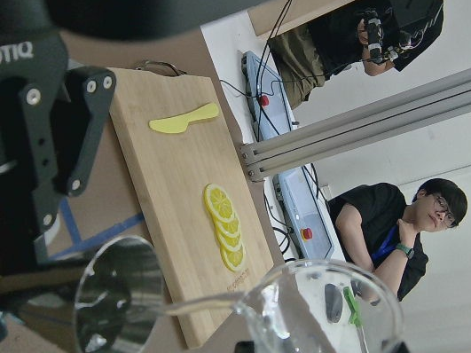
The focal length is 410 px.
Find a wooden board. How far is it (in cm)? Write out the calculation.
Location: (172, 167)
Opposite edges: (153, 73), (226, 291)
Size in pixels = √((226 - 153)² + (291 - 73)²) = 230 px
Physical size ≈ 29.7 cm
Depth = focal length · physical size / size in pixels = 410 · 29.7 / 230 = 52.9 cm
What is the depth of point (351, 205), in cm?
164.2
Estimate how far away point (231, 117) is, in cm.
72.6
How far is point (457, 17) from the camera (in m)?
2.318
